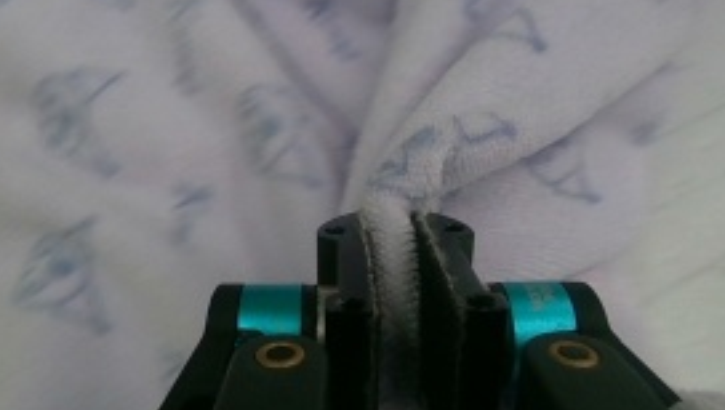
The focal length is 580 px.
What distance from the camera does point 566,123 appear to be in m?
0.131

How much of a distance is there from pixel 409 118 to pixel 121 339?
0.267 ft

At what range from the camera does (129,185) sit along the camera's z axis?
0.521 feet

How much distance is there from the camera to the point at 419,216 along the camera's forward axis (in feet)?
0.339

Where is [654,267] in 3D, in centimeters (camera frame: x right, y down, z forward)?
(7.3, 1.6, 15.0)

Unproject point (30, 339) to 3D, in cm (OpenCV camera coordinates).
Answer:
(-7.6, 3.1, 12.7)

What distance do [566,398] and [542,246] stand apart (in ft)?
0.222

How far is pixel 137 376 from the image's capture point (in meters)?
0.120

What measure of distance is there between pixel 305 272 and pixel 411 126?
0.148 ft

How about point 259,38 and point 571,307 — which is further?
point 259,38

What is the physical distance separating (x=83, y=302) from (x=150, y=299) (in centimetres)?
1.6

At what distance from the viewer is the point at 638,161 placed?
6.52 inches

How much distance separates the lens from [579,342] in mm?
73

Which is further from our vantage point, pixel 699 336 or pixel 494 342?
pixel 699 336

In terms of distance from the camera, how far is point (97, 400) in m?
0.115

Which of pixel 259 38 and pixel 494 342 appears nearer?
pixel 494 342

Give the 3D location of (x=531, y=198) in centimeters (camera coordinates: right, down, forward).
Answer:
(3.8, -0.1, 13.3)

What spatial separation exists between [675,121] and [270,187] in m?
0.123

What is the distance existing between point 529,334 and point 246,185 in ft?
0.330

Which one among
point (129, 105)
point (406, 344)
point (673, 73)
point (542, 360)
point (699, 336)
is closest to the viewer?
point (542, 360)

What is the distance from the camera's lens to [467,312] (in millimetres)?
75

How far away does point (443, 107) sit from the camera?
0.404 feet

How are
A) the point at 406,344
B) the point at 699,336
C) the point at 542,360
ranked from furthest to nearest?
the point at 699,336
the point at 406,344
the point at 542,360
